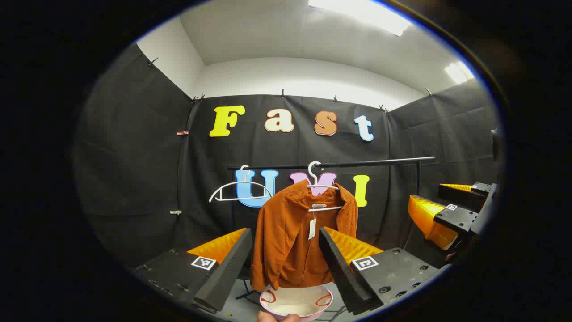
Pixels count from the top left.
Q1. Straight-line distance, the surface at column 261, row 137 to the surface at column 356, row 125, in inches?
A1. 33.5 in

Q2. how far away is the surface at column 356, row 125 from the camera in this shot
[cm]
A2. 114.8 cm

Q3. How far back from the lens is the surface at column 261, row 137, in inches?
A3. 42.5 in

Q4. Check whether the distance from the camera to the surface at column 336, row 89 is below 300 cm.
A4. yes

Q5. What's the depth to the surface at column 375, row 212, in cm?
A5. 104.6 cm

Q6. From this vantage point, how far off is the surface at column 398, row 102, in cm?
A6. 151.2 cm

